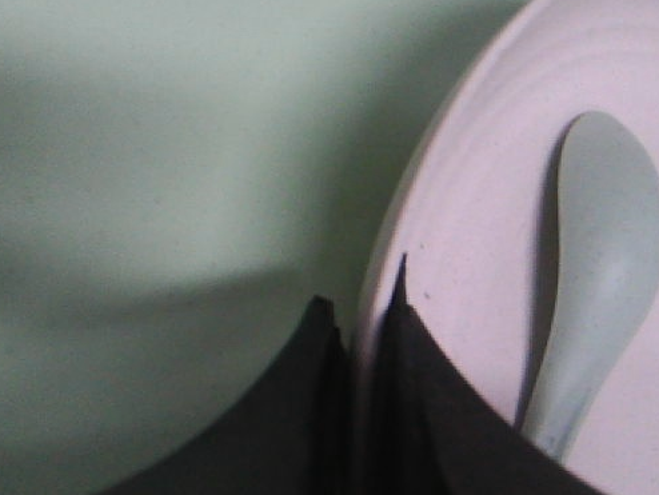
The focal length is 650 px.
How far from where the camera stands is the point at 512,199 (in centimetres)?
16.9

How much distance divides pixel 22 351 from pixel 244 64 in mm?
78

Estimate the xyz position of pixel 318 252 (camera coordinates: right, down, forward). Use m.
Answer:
(-0.003, 0.001, 0.159)

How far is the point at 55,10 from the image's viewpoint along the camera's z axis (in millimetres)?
132

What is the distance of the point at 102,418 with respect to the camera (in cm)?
12.7

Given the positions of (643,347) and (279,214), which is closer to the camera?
(279,214)

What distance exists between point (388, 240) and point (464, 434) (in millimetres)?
46

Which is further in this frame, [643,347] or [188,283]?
[643,347]

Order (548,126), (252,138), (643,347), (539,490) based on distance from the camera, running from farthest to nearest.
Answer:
(643,347), (548,126), (252,138), (539,490)

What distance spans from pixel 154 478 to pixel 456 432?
0.112 feet

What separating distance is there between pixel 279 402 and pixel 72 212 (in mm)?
66

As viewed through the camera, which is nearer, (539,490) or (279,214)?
(539,490)

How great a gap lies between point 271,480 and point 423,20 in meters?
0.158

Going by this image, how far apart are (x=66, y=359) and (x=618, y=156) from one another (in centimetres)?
14.8

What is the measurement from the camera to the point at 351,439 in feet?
0.365

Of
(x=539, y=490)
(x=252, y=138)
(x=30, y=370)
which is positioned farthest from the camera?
(x=252, y=138)

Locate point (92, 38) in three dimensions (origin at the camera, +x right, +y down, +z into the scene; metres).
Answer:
(-0.049, -0.043, 0.136)

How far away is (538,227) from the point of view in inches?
6.89

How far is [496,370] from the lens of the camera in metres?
0.169

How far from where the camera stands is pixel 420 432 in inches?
3.15

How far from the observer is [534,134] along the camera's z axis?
0.171 meters

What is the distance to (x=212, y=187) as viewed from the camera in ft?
0.478

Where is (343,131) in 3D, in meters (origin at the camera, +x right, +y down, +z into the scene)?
(0.004, -0.030, 0.168)
